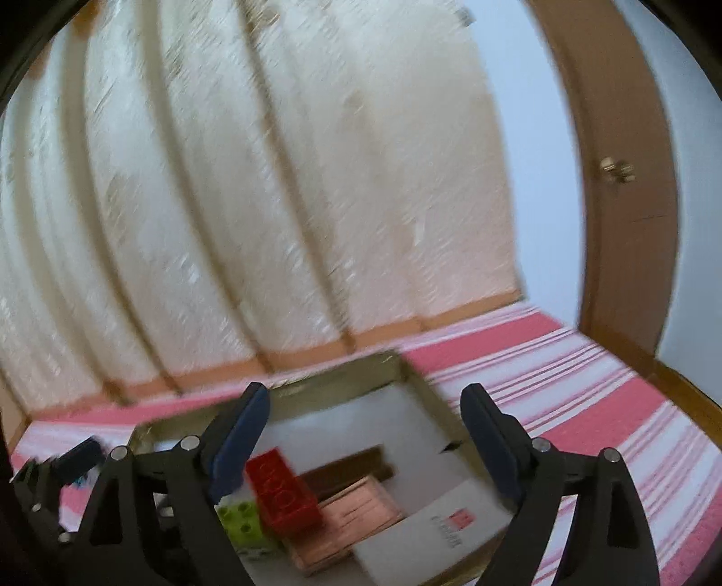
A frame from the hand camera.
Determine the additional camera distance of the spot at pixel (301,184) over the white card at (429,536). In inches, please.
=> About 5.8 inches.
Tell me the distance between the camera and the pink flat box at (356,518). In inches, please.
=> About 5.2 inches.
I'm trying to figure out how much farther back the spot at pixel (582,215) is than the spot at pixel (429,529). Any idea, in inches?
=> About 11.6 inches.
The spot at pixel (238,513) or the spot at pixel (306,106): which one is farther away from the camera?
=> The spot at pixel (306,106).
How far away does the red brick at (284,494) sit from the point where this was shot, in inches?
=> About 5.3 inches.
